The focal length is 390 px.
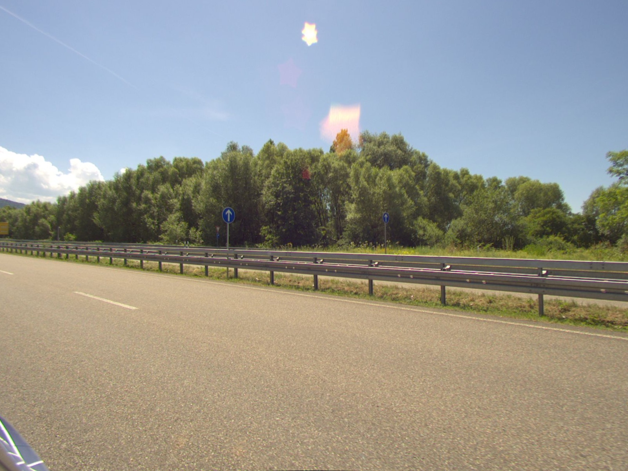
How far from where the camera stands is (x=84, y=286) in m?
11.9

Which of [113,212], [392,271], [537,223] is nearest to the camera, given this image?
[392,271]

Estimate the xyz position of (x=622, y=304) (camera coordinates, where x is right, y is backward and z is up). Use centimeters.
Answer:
(588, -747, -128)

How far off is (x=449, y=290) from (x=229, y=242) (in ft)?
132

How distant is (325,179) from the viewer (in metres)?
56.9

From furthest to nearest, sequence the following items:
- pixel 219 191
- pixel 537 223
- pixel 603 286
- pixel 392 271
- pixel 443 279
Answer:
pixel 537 223 > pixel 219 191 > pixel 392 271 > pixel 443 279 > pixel 603 286

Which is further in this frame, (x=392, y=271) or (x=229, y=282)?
(x=229, y=282)

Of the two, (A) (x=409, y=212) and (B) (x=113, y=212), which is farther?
(B) (x=113, y=212)

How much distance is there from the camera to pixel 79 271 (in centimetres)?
1746

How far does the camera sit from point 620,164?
21.7m

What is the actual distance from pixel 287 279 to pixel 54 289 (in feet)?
22.8

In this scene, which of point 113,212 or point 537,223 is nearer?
point 537,223

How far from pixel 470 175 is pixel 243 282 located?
65438 mm

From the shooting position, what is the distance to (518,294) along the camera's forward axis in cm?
873

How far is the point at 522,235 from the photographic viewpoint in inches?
1650

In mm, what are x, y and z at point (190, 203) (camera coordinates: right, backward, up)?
(-18192, -57499, 4535)

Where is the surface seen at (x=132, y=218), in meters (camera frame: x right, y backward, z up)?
(-27.66, -59.74, 2.60)

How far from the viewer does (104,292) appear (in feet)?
34.5

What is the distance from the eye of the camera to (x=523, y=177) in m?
78.3

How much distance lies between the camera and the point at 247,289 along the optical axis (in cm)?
1086

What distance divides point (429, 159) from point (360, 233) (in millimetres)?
24526

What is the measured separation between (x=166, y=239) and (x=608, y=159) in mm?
50776

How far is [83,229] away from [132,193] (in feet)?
78.1
